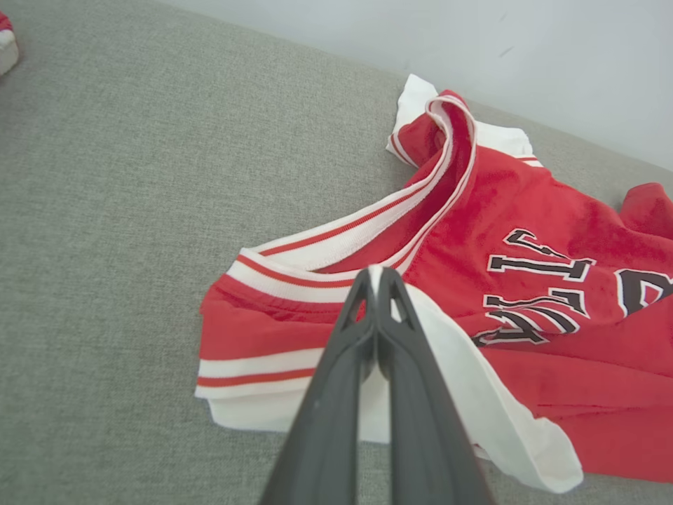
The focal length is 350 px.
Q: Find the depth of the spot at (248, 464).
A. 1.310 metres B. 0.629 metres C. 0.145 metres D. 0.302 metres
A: C. 0.145 metres
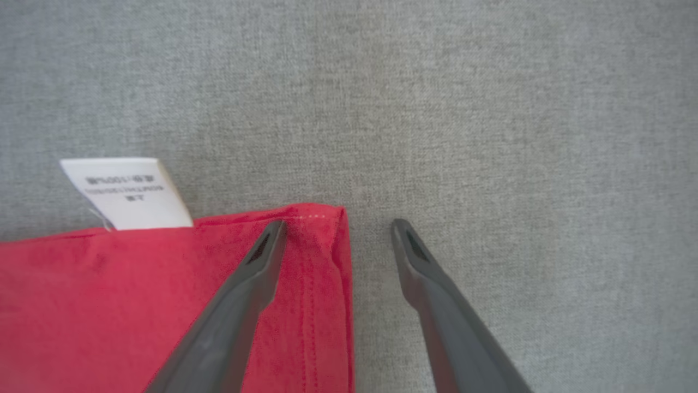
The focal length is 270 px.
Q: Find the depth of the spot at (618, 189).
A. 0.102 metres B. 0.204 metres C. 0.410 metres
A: A. 0.102 metres
